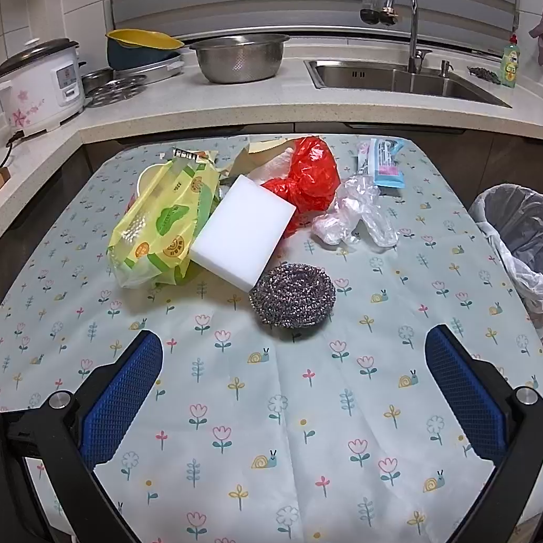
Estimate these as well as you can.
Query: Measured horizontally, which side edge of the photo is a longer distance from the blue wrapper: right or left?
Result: left
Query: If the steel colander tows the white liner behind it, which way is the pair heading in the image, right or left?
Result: left
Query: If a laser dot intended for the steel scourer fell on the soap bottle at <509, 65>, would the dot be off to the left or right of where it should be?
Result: right
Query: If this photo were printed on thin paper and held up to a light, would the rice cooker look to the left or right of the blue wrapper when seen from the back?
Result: right
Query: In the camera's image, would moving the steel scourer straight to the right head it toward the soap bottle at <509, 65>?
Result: yes
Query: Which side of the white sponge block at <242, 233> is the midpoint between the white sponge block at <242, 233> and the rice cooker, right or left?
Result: left
